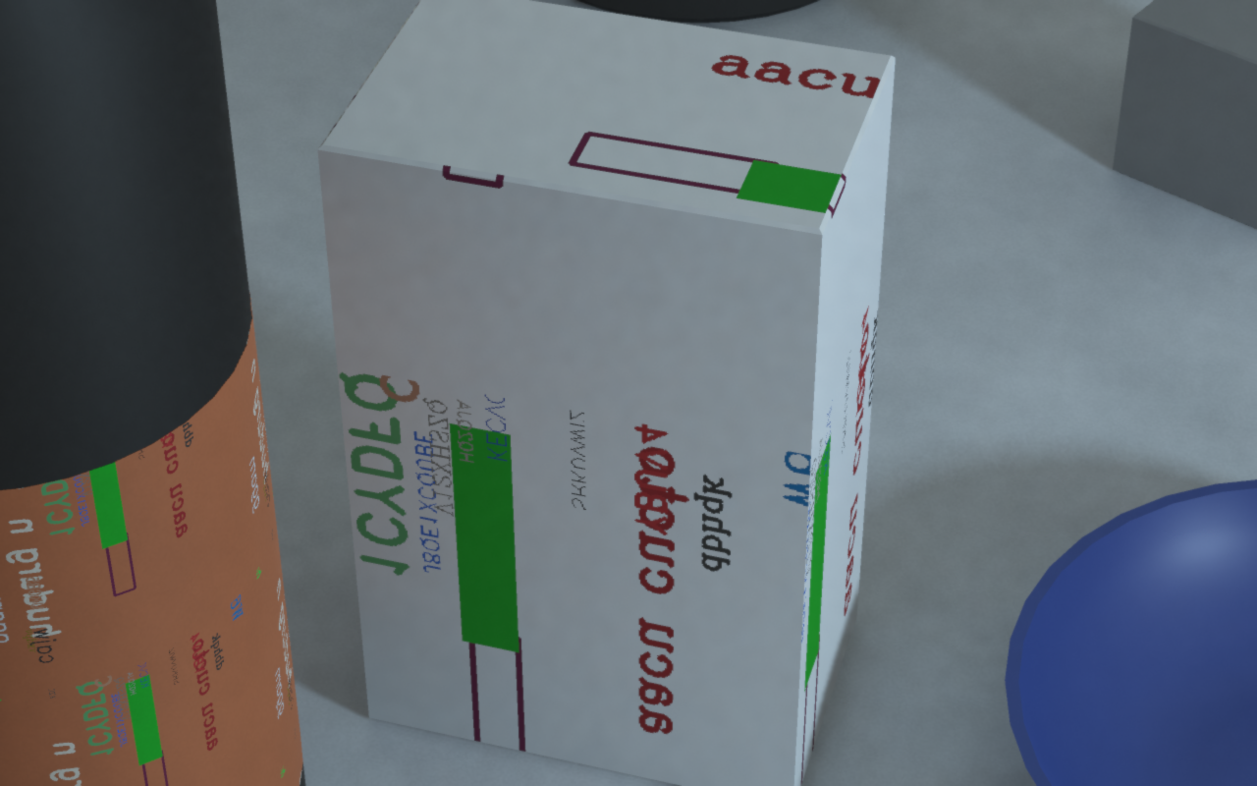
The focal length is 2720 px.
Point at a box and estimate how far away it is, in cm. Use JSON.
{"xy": [608, 380], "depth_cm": 54.0}
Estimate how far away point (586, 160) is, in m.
0.520
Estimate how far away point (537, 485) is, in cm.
56.3
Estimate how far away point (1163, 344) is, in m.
0.731
